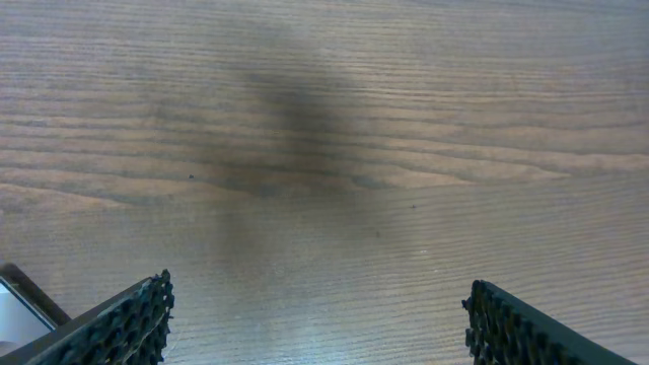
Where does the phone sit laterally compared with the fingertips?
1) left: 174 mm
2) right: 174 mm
1) left: 174 mm
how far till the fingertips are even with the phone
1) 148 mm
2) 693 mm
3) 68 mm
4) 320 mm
3) 68 mm
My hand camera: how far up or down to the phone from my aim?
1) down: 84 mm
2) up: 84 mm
1) down: 84 mm
